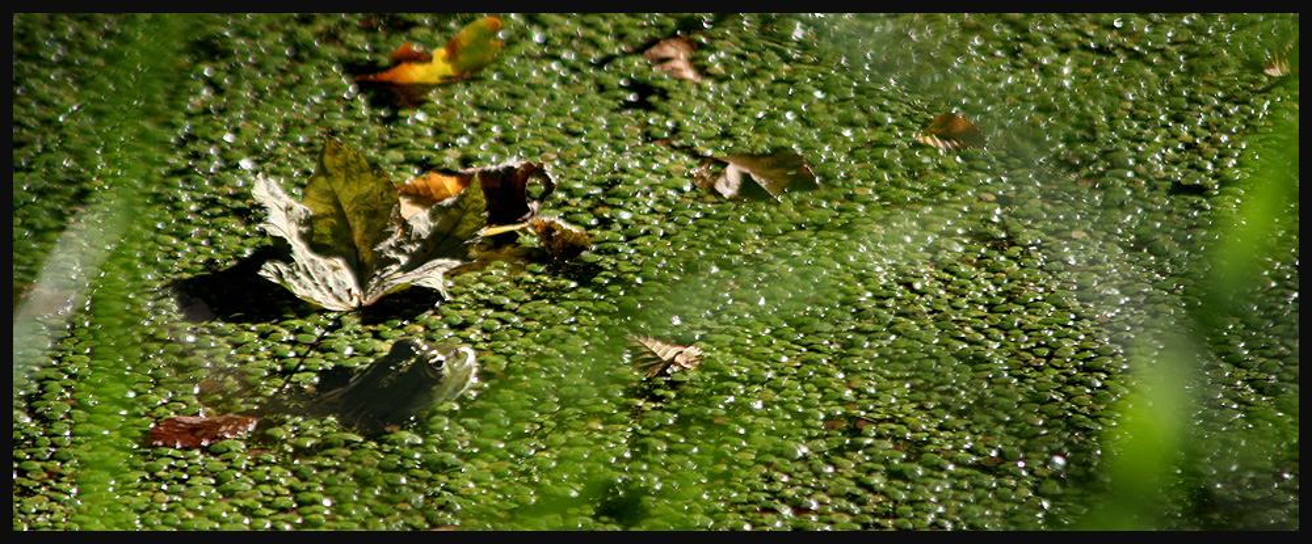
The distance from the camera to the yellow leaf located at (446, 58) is 0.771 m.
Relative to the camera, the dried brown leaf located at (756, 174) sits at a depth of 0.712 m.
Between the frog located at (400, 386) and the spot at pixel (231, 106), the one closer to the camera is the frog located at (400, 386).
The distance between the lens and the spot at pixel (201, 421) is 0.580 m.
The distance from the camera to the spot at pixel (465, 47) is 0.778 m.
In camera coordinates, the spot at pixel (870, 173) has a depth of 0.717 m.
